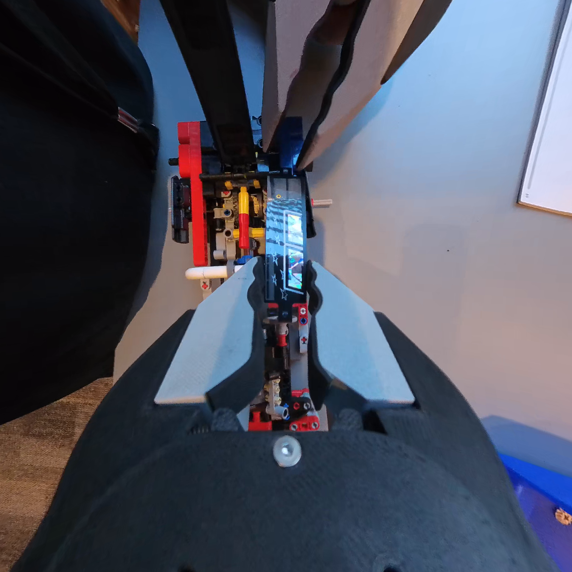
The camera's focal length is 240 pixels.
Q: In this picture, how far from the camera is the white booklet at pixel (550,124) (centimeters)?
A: about 20.6 cm
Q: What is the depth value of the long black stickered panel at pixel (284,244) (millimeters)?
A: about 137 mm
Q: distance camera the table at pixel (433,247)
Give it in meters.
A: about 0.212 m
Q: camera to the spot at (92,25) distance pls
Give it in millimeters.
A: about 155 mm
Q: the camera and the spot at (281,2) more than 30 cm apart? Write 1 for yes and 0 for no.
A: 0
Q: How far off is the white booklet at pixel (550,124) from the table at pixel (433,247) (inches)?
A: about 5.6 in
